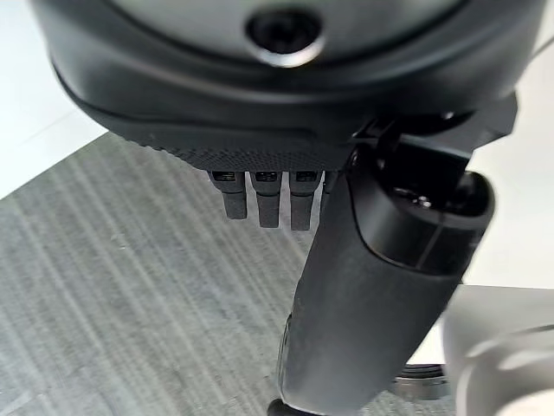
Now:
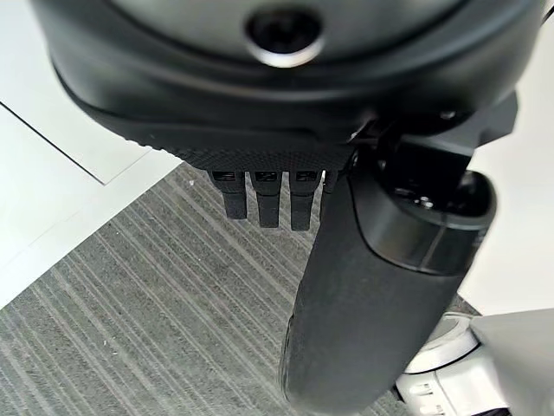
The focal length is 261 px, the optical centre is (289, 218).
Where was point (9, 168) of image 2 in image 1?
[30, 43]
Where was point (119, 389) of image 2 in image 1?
[123, 279]
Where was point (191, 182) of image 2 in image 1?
hidden
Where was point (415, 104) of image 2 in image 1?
on the gripper
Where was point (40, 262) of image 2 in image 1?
[59, 149]
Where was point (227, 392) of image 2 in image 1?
[216, 303]
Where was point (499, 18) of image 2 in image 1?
on the gripper
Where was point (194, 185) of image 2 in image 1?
hidden
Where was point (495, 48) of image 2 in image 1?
on the gripper
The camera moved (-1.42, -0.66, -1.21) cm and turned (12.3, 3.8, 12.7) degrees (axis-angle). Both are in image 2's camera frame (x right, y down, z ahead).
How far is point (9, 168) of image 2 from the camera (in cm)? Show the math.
Match in image 1: (30, 43)
Lens distortion: too large to triangulate
Depth ≈ 36.0 cm
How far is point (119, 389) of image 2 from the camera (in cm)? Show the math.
Match in image 1: (123, 279)
Lens distortion: small
With the camera's turn undone = (123, 279) rotated by (-12.3, -3.8, -12.7) degrees = (107, 390)
Shift in x = 107 - 119 = -12 px
Pixels from centre = 107 - 289 = -182 px
Depth = (focal length * move right - pixels from centre * move ahead) / shift = (261 * (-1.42) - (-182) * (-1.21)) / (-12) = (-370.62 - 220.22) / (-12) = -590.84 / (-12) = 49.2 cm
